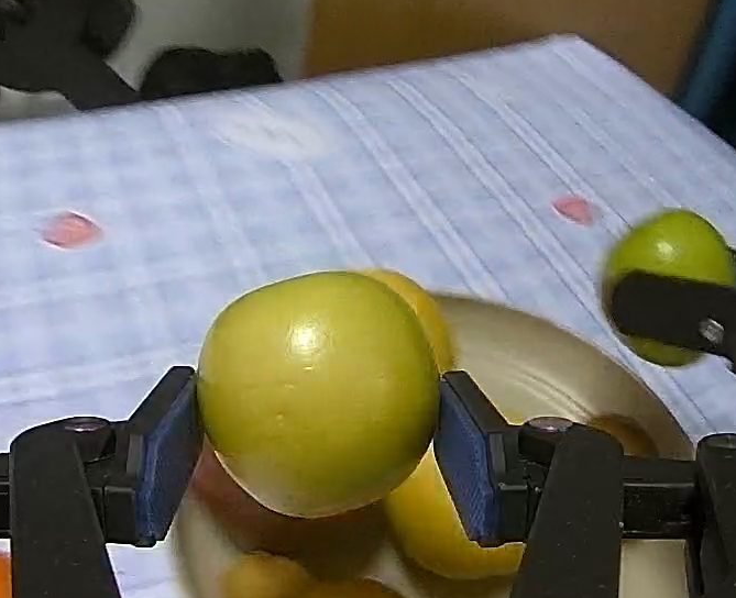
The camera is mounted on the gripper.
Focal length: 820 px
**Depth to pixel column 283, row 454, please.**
about 13.6 cm

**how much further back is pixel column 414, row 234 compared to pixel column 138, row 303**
about 6.5 cm

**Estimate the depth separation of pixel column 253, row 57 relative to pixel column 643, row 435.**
about 99.8 cm

